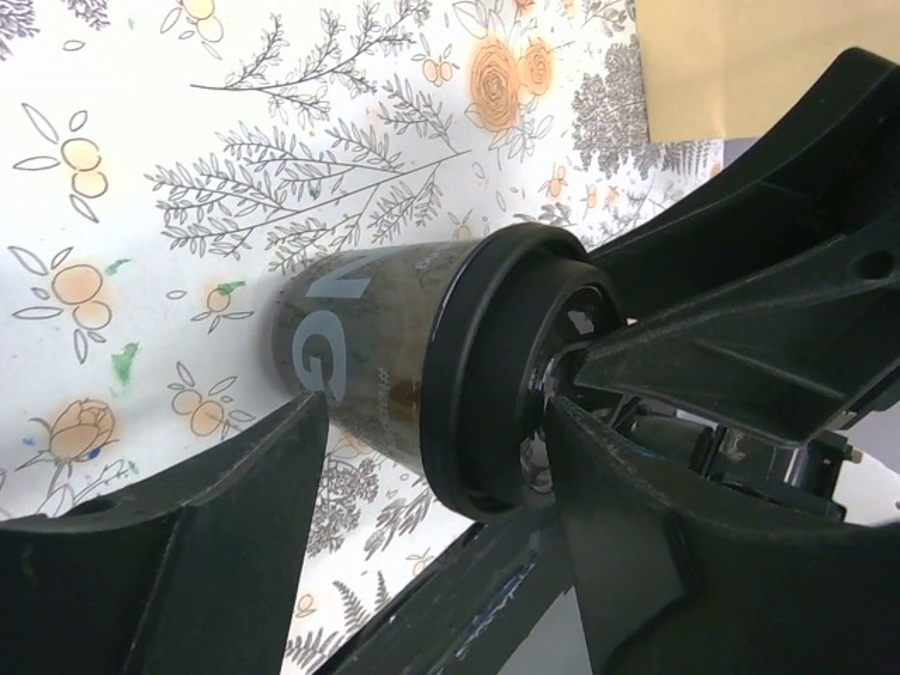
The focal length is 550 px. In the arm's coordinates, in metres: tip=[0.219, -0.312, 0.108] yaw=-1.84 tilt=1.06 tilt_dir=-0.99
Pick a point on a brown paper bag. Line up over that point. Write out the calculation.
Brown paper bag: at (729, 63)
Going straight down, the gripper lands at: (433, 409)
Gap right in the picture ≈ 0.313 m
Gap up in the picture ≈ 0.169 m
Picture right, in the arm's axes = (cos(yaw), sin(yaw)) = (cos(-1.84), sin(-1.84)) = (-0.266, -0.964)
Picture up, in the arm's axes = (-sin(yaw), cos(yaw)) = (0.964, -0.266)
Move = gap right × picture right + gap up × picture up = 0.313 × (-0.266, -0.964) + 0.169 × (0.964, -0.266) = (0.080, -0.347) m
Target = tip + move = (0.219, -0.312) + (0.080, -0.347) = (0.299, -0.659) m
Distance to move = √(0.080² + (-0.347)²) = 0.356 m
Lined up before moving (within 0.02 m)? 0.356 ≥ 0.02, so no
